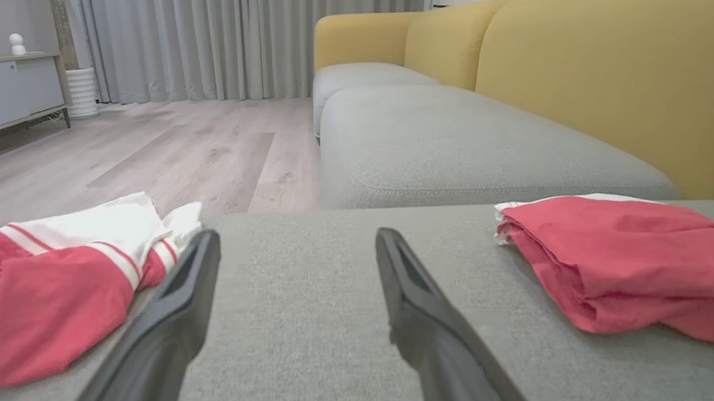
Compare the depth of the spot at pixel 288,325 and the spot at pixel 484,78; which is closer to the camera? spot at pixel 288,325
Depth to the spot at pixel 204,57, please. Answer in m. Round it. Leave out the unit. 3.4
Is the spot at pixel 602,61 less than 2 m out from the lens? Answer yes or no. yes
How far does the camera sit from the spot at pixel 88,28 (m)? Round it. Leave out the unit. 3.2
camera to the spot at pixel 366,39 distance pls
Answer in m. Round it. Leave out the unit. 2.7
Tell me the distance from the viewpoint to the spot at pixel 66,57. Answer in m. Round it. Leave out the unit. 2.6
